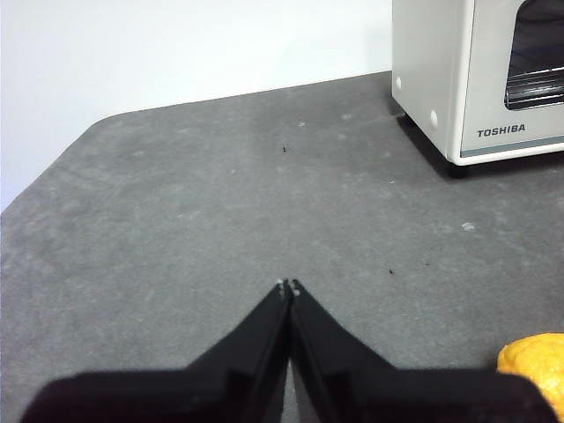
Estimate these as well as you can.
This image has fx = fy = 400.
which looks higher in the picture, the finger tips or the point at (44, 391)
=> the finger tips
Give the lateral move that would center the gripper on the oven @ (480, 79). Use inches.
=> 6.1 to the right
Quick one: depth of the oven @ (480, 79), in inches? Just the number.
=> 12.8
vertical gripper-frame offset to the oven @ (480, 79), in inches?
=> 2.3 up
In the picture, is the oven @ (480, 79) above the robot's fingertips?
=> yes
